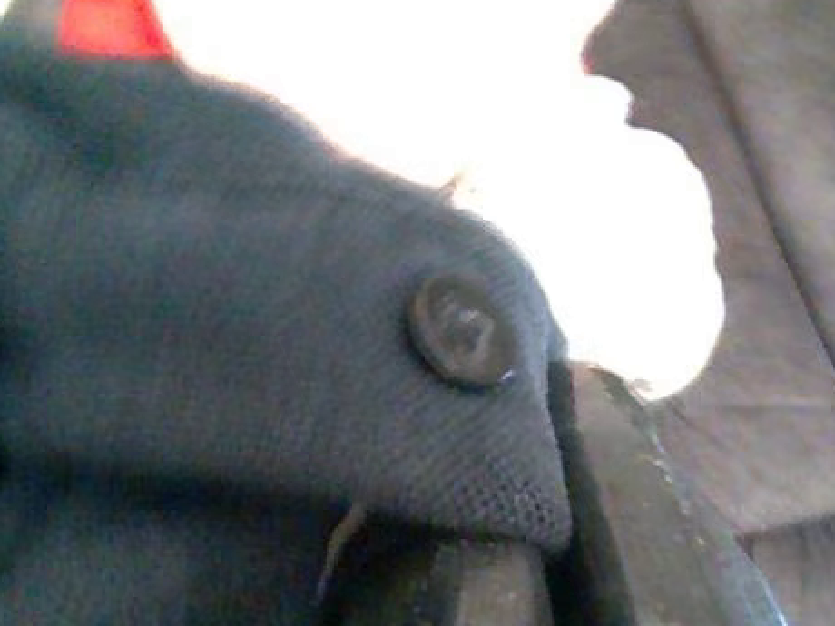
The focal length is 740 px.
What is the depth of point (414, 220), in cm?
7.0
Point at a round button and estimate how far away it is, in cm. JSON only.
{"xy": [461, 329], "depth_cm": 6.4}
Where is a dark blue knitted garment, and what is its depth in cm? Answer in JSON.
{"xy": [178, 387], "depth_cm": 6.3}
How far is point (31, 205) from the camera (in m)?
0.067
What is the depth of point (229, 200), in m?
0.068
